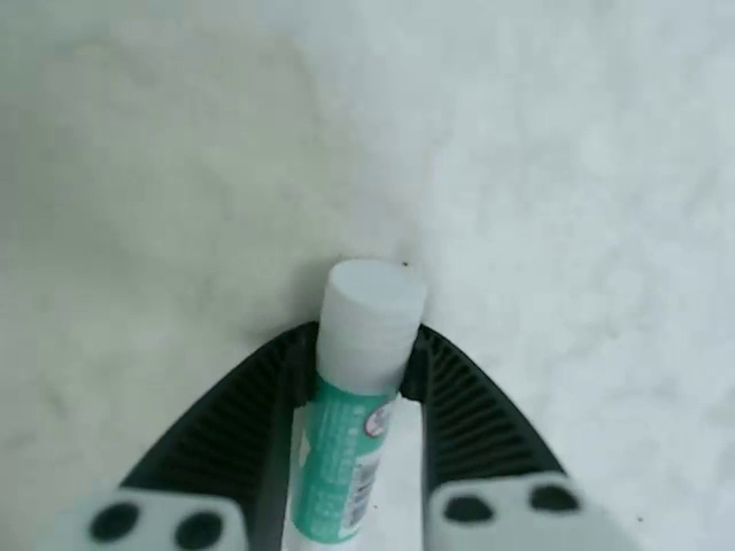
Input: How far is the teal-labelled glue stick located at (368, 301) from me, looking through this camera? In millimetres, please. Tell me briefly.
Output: I'd say 114 mm.
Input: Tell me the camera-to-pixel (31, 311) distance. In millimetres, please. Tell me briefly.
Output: Depth: 135 mm.
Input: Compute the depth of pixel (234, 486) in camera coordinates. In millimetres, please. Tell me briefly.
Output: Somewhere near 87 mm.
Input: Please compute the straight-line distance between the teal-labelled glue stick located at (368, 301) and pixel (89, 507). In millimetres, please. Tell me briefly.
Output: That's roughly 62 mm.
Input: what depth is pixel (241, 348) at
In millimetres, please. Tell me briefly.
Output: The depth is 142 mm.
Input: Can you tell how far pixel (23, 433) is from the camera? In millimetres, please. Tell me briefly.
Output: Its depth is about 152 mm.
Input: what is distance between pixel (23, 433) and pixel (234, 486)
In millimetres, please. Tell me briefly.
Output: Close to 103 mm.
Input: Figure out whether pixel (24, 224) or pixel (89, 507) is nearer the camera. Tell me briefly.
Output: Pixel (89, 507).
